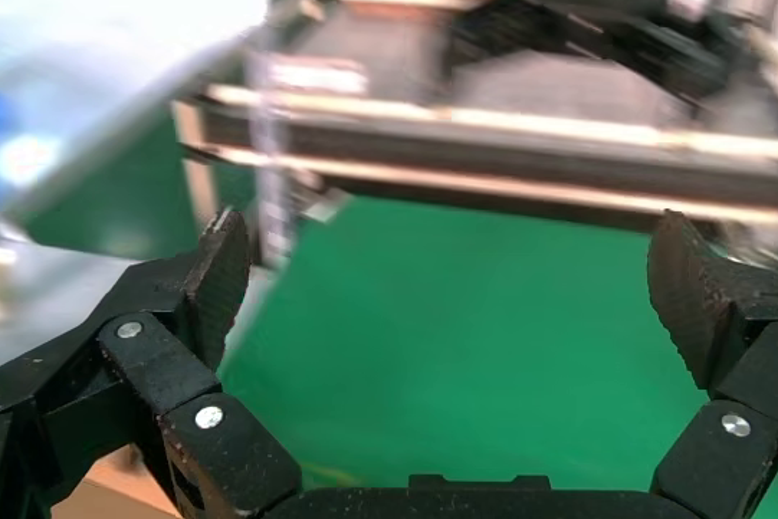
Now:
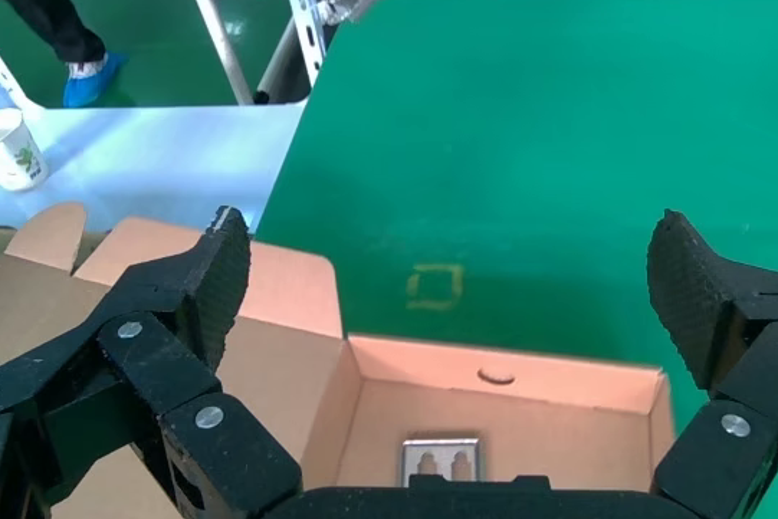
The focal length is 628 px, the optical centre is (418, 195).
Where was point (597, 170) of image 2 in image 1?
[495, 402]
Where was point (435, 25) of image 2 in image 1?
[386, 238]
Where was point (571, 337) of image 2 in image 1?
out of view
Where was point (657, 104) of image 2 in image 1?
[558, 346]
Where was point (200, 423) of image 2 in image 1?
on the gripper
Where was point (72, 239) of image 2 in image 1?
hidden
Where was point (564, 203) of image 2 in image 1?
[461, 430]
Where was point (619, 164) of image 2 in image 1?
[514, 399]
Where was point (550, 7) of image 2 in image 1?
[486, 238]
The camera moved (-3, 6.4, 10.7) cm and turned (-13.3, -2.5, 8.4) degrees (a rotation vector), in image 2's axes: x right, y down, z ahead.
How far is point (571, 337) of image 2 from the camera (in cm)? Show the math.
Match in image 1: out of view, so can't triangulate
Estimated depth ≈ 42.3 cm
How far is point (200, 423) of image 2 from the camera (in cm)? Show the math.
Match in image 1: it moves with the camera, so can't triangulate
Estimated depth ≈ 8.4 cm
